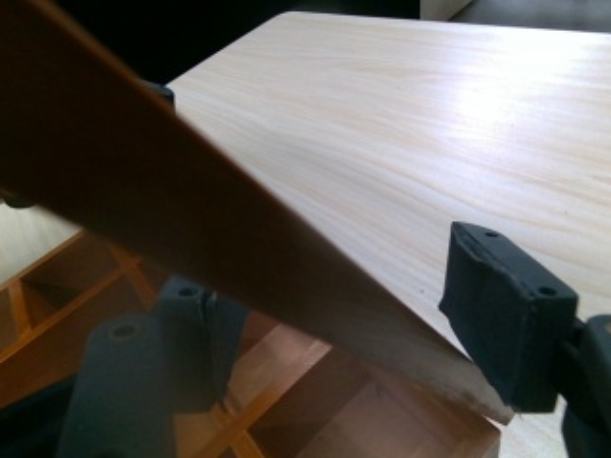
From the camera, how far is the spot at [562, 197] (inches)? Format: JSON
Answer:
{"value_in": 9.9}
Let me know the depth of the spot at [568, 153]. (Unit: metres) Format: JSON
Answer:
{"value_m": 0.273}
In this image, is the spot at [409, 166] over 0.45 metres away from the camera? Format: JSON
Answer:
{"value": false}
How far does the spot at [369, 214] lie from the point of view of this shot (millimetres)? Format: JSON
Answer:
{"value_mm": 289}
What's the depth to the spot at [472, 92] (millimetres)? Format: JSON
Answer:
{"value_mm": 353}
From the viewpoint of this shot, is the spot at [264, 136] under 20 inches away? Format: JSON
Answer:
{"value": true}
